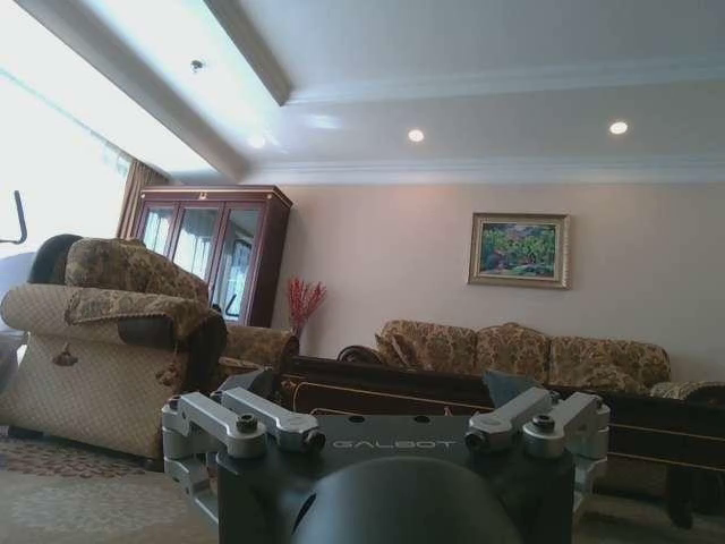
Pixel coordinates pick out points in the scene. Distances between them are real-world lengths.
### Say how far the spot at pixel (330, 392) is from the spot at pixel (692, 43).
Looks like 2.97 m.

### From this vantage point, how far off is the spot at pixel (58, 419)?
Close to 1.83 m.

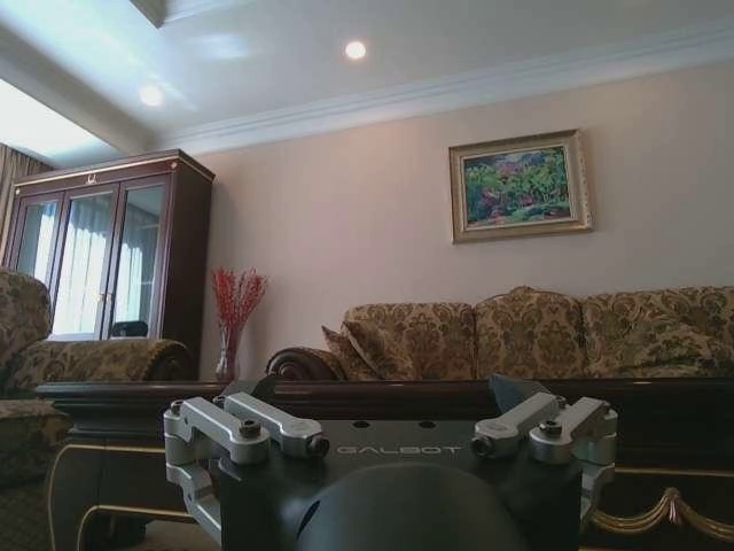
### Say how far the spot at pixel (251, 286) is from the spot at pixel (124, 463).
Looks like 2.38 m.

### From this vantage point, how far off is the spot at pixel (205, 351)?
Close to 3.16 m.

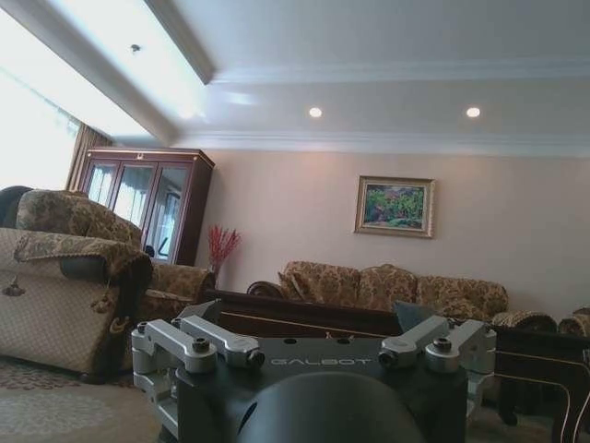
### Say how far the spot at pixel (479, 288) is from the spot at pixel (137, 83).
Looks like 3.91 m.

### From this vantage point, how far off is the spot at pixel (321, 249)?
Close to 3.91 m.

